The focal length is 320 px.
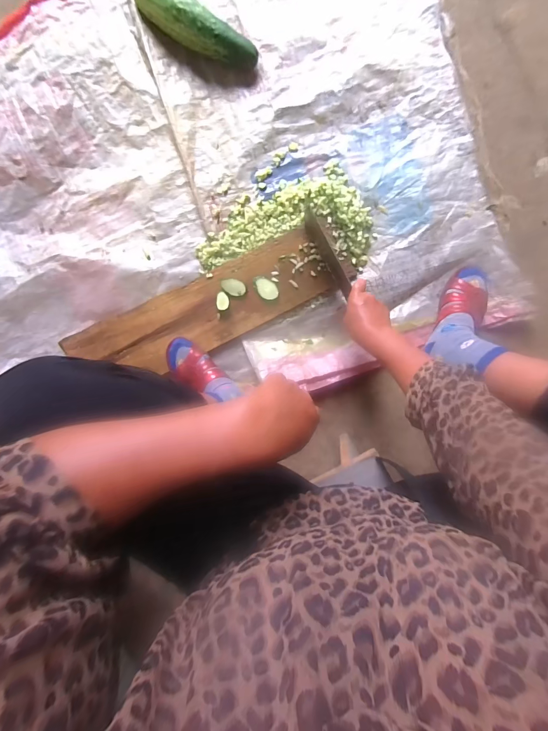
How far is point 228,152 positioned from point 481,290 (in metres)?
0.579

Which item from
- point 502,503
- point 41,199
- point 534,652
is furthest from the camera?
point 41,199

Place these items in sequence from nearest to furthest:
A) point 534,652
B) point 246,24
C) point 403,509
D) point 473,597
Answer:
1. point 534,652
2. point 473,597
3. point 403,509
4. point 246,24

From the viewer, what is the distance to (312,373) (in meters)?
0.656

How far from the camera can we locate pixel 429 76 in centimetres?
64.0

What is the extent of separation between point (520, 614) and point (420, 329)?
56.8 cm

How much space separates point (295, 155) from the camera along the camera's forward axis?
0.667 m

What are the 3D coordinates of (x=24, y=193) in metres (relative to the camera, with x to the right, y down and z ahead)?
(-0.538, -0.371, 0.700)

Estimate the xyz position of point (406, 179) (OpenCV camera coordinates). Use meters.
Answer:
(0.269, -0.375, 0.656)

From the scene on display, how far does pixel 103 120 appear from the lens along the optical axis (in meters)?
0.668

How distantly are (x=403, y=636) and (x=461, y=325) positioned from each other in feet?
1.793

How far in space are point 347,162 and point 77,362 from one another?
641mm

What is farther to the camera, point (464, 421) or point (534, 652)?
point (464, 421)

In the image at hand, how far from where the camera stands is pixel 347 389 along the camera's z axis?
70.9 cm

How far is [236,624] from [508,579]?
178mm

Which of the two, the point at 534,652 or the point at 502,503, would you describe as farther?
the point at 502,503

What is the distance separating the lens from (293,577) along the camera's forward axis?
0.225 m

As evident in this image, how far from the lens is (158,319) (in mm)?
700

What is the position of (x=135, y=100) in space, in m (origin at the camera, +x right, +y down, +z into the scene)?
(-0.284, -0.542, 0.664)

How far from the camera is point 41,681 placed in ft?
0.564

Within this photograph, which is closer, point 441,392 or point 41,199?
point 441,392

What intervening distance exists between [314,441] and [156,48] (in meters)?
0.858

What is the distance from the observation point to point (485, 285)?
64.5 centimetres
